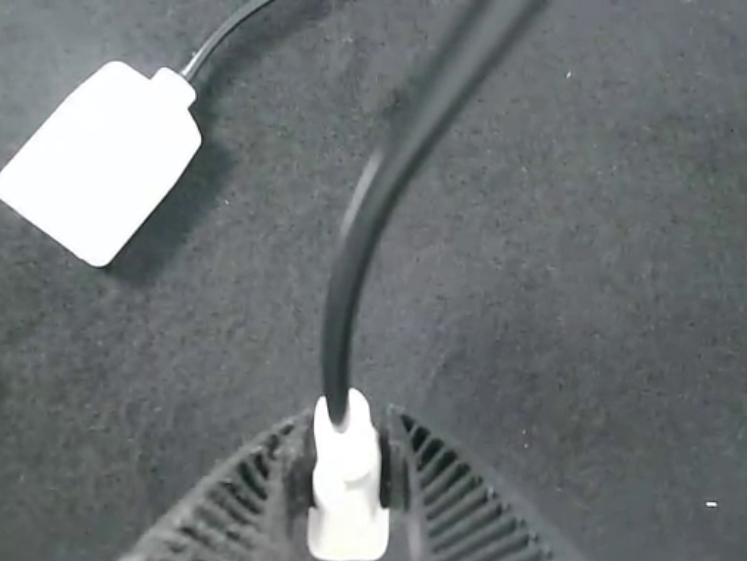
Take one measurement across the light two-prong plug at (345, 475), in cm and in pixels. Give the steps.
Physical size ~ 1.2 cm
Endpoints: (313, 475), (379, 475)
Size in the image = 379 - 313 = 66 px
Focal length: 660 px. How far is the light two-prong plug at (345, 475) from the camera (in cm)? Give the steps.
Depth = focal length * physical size / size in the image = 660 * 1.2 / 66 = 12.0 cm
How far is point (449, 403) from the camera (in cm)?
18.1
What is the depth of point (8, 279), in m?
0.186
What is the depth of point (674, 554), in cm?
17.5
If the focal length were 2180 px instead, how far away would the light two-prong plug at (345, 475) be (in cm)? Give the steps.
Depth = focal length * physical size / size in the image = 2180 * 1.2 / 66 = 39.6 cm
